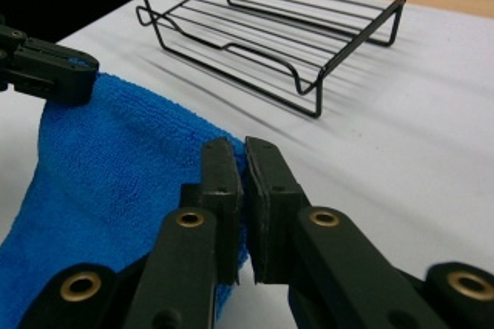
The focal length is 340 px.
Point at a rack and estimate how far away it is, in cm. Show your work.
Position in the image: (269, 33)
Opposite edges: (155, 28), (390, 44)
Size in pixels = sqrt((390 - 155)^2 + (44 - 28)^2) = 236 px
True size ≈ 25.6 cm
Depth = focal length * true size / size in pixels = 340 * 25.6 / 236 = 36.9 cm
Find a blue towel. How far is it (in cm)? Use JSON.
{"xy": [121, 142], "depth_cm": 16.9}
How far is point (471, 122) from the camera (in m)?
0.219
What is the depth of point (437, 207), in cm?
18.6
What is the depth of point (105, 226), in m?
0.170
